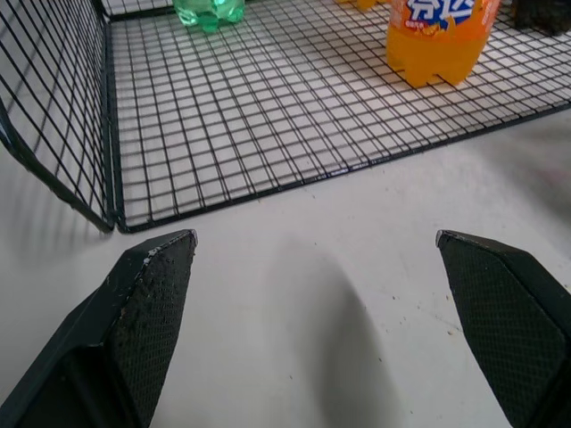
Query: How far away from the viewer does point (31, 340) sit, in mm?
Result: It's roughly 130 millimeters from the lens.
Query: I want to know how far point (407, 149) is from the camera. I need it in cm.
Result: Somewhere near 19.4 centimeters.
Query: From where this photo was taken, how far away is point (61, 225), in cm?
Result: Roughly 16.7 centimeters.
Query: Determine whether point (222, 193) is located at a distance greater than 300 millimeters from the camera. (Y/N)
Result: N
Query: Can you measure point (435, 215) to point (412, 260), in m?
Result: 0.029 meters or so.
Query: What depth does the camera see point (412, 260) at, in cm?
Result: 14.7 centimeters from the camera.
